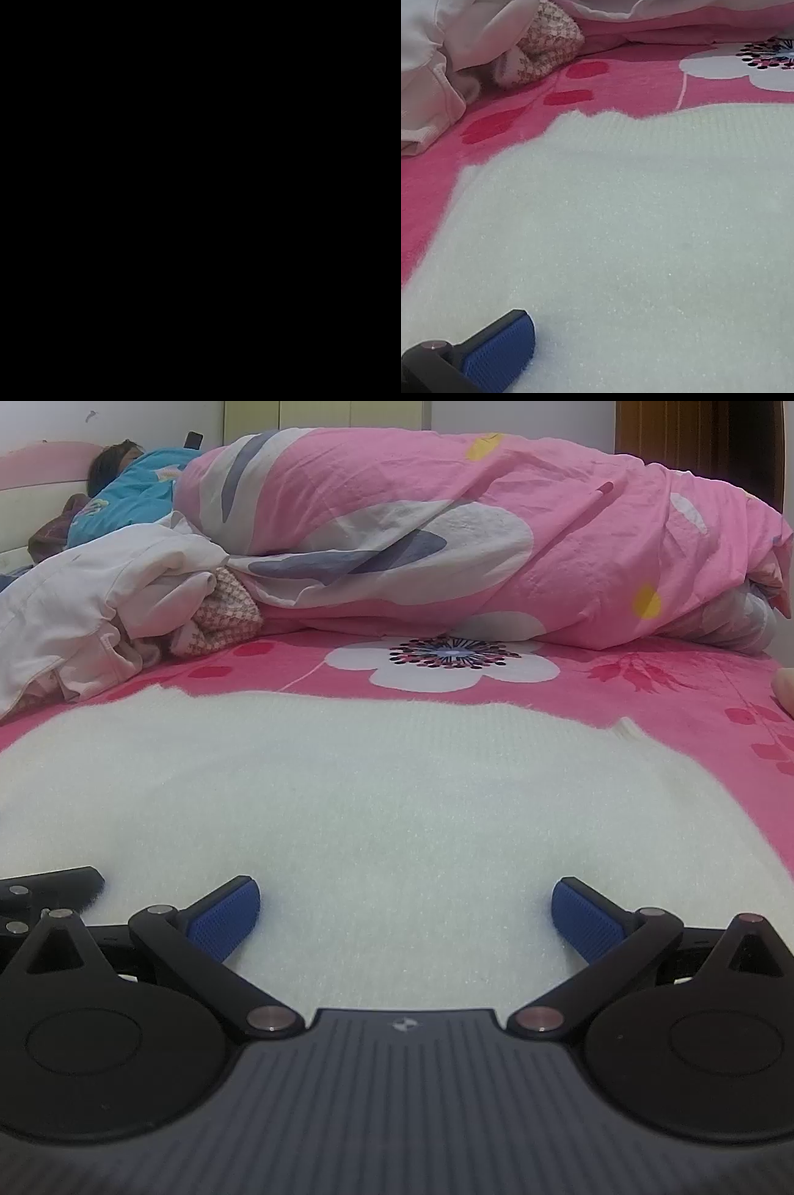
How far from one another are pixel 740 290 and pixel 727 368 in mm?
31

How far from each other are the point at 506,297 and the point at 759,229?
0.315ft

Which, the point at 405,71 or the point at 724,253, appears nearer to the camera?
the point at 724,253

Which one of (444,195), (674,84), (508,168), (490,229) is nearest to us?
(490,229)

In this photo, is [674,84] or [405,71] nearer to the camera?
[405,71]

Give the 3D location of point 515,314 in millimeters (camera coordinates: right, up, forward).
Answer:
(-25, -35, 136)

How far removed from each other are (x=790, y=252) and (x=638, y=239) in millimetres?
56

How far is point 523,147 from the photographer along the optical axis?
0.820 ft

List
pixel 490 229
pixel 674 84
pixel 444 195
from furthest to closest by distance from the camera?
pixel 674 84, pixel 444 195, pixel 490 229

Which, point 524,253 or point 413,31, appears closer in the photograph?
point 524,253

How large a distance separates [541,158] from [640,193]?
0.205 ft

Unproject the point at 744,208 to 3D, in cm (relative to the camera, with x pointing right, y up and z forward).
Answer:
(5.8, -0.5, 18.1)

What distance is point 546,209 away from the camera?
0.198m

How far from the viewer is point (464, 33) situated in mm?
391

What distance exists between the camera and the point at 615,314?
5.84 inches

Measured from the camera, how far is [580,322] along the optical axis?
0.484ft

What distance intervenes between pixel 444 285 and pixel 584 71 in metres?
0.373

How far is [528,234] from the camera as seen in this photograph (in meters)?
0.185

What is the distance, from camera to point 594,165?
22.4 cm

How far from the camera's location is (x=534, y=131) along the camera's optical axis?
0.359 metres

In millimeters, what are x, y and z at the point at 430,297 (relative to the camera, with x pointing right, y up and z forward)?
(-61, -35, 158)

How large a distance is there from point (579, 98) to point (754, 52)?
219 millimetres

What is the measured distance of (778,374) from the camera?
0.389ft
